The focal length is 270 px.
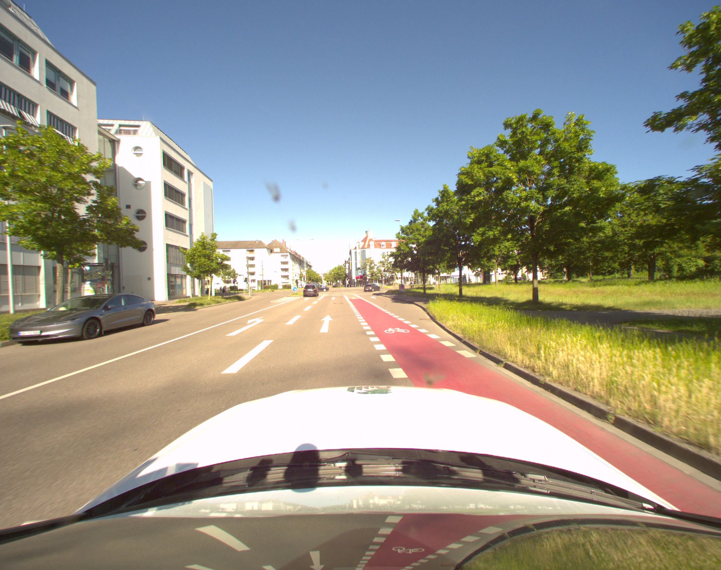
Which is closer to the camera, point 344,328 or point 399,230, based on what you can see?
point 344,328

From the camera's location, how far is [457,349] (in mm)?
6268

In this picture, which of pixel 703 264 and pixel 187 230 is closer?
pixel 703 264

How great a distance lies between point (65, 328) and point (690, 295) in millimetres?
24655

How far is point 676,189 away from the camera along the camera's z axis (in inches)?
262

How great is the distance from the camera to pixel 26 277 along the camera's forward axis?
56.8ft

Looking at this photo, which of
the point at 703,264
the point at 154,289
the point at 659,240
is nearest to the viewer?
the point at 659,240

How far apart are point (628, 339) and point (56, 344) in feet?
48.3

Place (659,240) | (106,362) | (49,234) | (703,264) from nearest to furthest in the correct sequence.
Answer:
(106,362) → (659,240) → (49,234) → (703,264)

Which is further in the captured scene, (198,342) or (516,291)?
(516,291)

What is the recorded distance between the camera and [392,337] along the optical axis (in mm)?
7984

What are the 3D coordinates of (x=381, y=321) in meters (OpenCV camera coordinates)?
(0.69, 1.57, 11.31)

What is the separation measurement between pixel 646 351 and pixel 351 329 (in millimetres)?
7316

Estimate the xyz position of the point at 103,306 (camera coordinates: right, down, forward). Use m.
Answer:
(-10.38, 0.90, 10.70)

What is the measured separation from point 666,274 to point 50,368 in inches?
1347

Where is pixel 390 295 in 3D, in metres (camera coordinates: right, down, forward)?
(3.13, 1.50, 33.11)

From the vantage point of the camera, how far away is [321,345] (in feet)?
23.1

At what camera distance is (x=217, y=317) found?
14.3m

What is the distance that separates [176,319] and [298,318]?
678 cm

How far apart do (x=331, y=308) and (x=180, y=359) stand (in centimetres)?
1253

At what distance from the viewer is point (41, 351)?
7453mm

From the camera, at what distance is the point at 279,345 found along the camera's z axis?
7.16 metres

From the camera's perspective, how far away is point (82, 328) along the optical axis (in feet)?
27.7
